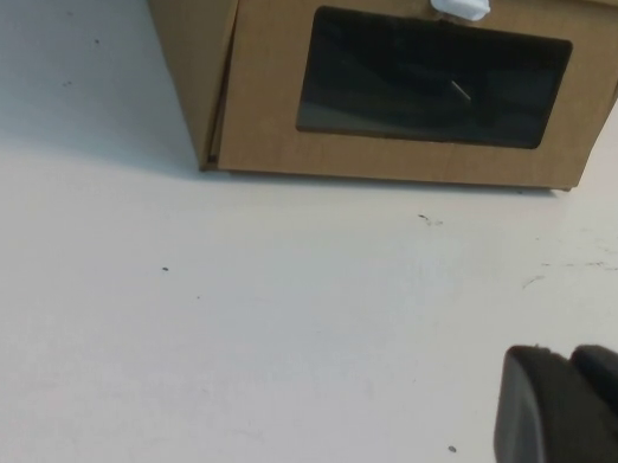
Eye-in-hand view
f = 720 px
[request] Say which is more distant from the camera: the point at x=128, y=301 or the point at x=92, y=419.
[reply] The point at x=128, y=301.
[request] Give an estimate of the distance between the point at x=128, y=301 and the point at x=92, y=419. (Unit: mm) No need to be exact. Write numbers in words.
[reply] Sixty-eight millimetres.
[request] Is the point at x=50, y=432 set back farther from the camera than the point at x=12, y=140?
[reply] No.
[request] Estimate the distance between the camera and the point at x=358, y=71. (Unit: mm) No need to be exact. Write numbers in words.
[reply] Four hundred ten millimetres.
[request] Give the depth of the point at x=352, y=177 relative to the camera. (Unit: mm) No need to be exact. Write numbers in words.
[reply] Four hundred sixty-one millimetres.
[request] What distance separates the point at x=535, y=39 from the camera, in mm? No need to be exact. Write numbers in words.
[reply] Four hundred thirty-two millimetres.
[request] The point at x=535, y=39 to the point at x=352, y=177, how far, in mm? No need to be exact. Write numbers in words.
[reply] One hundred thirty-four millimetres.
